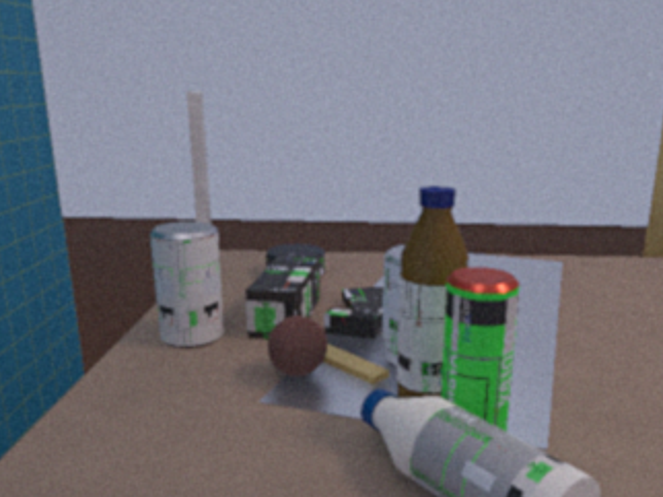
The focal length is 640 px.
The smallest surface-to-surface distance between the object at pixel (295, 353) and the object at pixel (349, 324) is 0.07m.
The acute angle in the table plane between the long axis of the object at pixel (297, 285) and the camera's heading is 10°.
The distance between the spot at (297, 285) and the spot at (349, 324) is 0.07m.
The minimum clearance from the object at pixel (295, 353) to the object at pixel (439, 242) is 0.07m.
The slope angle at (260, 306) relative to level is 90°.
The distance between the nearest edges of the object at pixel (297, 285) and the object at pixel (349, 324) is 0.03m.
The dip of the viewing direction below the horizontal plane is 15°.
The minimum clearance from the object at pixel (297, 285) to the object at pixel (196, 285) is 0.03m.
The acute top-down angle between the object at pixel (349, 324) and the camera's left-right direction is 19°.
